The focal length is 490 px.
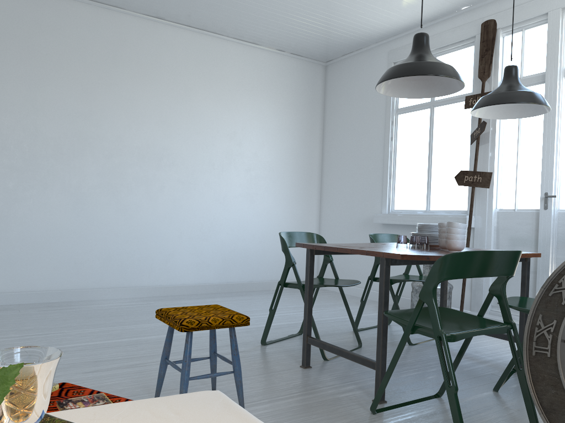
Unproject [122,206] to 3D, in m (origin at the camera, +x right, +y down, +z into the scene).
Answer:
(-2.04, -0.18, 6.26)

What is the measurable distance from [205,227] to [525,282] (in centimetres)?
430

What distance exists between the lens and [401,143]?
665 centimetres

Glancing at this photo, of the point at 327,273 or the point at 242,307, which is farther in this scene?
the point at 327,273

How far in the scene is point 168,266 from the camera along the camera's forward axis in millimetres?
6618

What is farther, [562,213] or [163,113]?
[163,113]

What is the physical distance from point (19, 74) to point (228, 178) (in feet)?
9.43

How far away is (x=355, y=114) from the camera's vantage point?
290 inches

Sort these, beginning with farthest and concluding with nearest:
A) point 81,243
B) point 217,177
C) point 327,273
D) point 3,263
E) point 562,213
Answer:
point 327,273
point 217,177
point 81,243
point 3,263
point 562,213

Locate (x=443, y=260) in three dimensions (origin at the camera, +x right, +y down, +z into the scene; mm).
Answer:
(798, 198, 2419)

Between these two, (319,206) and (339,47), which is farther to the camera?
(319,206)

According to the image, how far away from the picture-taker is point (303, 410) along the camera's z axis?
2833mm

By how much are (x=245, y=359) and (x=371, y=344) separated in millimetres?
1257

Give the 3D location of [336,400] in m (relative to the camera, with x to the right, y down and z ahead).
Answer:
(0.33, 1.11, 3.01)

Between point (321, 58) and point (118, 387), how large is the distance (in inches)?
243

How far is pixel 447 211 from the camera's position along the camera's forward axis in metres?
5.97

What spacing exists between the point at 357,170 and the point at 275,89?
5.80ft

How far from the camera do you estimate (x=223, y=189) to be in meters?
7.04

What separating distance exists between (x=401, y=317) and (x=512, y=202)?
10.6 ft

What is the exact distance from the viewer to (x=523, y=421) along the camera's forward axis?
2807mm

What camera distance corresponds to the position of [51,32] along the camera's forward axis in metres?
5.75

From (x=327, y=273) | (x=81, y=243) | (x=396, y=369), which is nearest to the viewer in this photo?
(x=396, y=369)

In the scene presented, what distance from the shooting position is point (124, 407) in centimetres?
99
